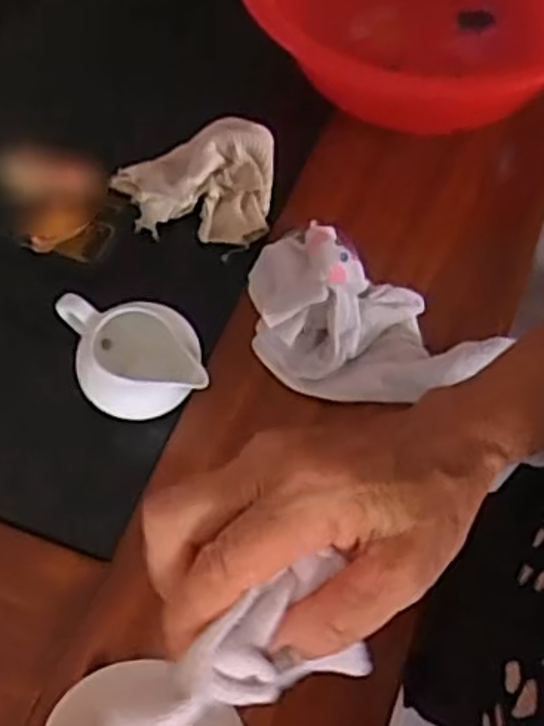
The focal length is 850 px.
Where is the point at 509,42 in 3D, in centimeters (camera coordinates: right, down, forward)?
(19.1, -25.8, 68.5)

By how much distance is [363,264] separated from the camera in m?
0.60

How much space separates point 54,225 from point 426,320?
27.9cm

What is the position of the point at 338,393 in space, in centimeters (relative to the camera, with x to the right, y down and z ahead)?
(4.4, 2.0, 56.4)

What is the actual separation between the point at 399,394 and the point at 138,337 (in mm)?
179

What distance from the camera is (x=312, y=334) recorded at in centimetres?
57.1

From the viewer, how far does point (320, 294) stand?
21.59 inches

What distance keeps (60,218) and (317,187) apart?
193 millimetres

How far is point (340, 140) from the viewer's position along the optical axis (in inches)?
27.03

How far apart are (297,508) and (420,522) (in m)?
0.04

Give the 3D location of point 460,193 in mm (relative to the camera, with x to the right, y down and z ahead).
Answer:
(145, -130, 654)

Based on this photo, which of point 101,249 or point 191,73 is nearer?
point 101,249

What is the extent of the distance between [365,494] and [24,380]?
0.38m

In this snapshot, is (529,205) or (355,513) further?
(529,205)

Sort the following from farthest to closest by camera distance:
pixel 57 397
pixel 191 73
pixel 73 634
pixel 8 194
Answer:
pixel 191 73 → pixel 8 194 → pixel 57 397 → pixel 73 634

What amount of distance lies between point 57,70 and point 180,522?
0.57 meters

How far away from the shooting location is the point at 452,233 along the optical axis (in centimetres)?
63.2

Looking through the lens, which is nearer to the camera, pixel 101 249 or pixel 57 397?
pixel 57 397

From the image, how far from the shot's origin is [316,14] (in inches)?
27.19

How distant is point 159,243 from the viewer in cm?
65.0

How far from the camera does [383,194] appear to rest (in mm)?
648

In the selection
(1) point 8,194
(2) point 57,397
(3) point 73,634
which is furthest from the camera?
(1) point 8,194

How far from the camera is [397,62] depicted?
694mm
